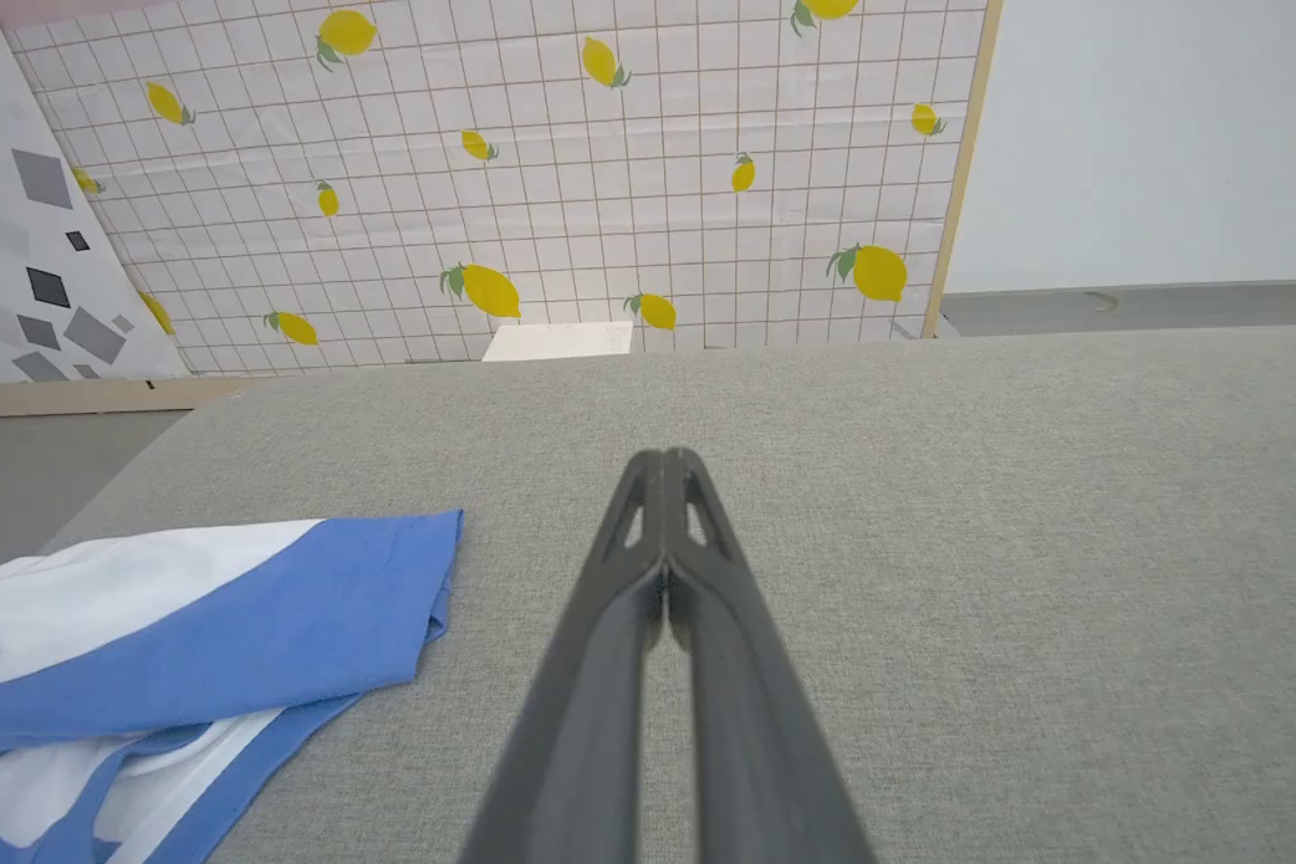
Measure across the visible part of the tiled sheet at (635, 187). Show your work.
Real size ≈ 123.7 cm
Edge pixels: (92, 187), (950, 187)
Size in the image = 950 - 92 = 858 px
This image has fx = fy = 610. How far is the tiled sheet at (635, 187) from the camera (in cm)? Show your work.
Depth = focal length × real size / size in the image = 610 × 123.7 / 858 = 87.9 cm
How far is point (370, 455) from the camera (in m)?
0.370
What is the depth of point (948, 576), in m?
0.258
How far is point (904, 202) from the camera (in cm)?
84.1
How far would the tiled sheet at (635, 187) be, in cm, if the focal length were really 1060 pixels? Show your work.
Depth = focal length × real size / size in the image = 1060 × 123.7 / 858 = 152.8 cm
